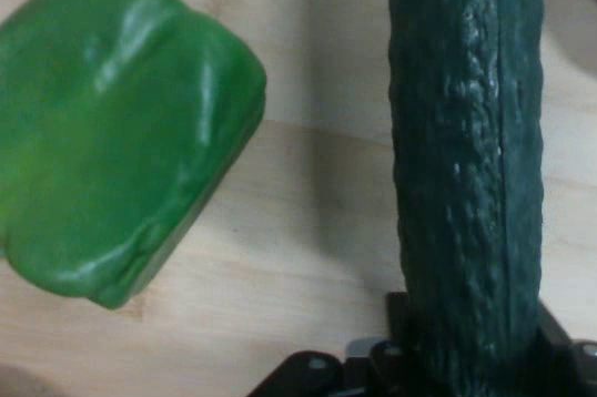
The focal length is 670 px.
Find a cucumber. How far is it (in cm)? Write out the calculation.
Position in the image: (471, 164)
Edge pixels: (395, 188), (543, 188)
Size in pixels = 543 - 395 = 148 px
Real size ≈ 3.2 cm
Distance from the camera = focal length × real size / size in pixels = 670 × 3.2 / 148 = 14.5 cm
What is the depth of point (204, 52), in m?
0.18
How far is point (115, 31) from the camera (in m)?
0.17
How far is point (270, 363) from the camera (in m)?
0.23
